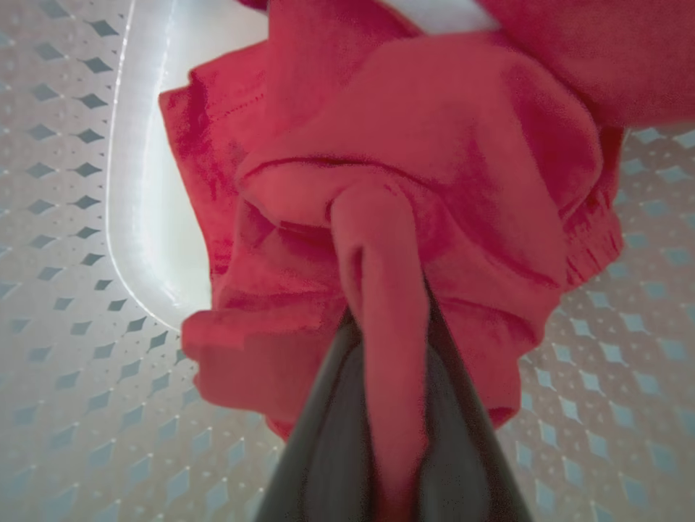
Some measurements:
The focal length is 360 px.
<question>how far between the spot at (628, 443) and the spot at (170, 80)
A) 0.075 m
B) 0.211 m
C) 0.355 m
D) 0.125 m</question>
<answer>B</answer>
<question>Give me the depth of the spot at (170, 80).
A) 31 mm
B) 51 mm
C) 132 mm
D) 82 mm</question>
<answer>C</answer>
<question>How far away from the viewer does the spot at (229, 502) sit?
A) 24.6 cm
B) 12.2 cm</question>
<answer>B</answer>
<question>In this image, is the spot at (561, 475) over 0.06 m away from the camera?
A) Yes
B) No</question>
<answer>A</answer>
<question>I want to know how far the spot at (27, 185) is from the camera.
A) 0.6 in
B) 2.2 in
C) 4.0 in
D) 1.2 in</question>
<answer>C</answer>
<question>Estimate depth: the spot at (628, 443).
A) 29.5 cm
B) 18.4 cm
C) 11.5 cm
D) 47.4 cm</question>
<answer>C</answer>
